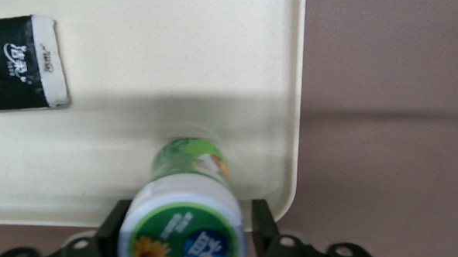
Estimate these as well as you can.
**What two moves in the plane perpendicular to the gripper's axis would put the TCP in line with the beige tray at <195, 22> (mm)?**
1 millimeter to the left, 101 millimeters up.

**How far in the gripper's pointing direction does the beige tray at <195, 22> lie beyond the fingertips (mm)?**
About 43 millimeters.

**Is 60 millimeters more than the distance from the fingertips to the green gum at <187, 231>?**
Yep.

